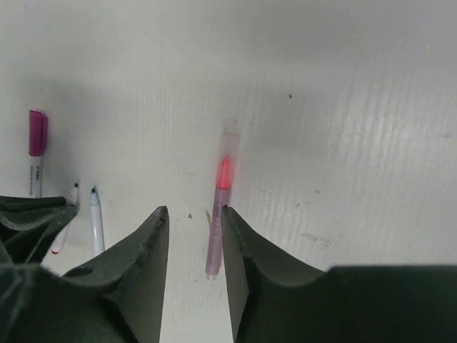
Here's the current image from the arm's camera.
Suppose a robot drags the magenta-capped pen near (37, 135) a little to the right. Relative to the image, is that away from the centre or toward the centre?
toward the centre

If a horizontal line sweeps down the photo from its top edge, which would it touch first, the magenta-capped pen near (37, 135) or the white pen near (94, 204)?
the magenta-capped pen

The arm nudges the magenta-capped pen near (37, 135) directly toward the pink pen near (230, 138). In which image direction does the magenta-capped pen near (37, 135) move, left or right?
right

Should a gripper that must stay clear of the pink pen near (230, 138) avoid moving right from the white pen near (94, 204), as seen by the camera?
yes

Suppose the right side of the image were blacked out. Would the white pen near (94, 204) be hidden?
no

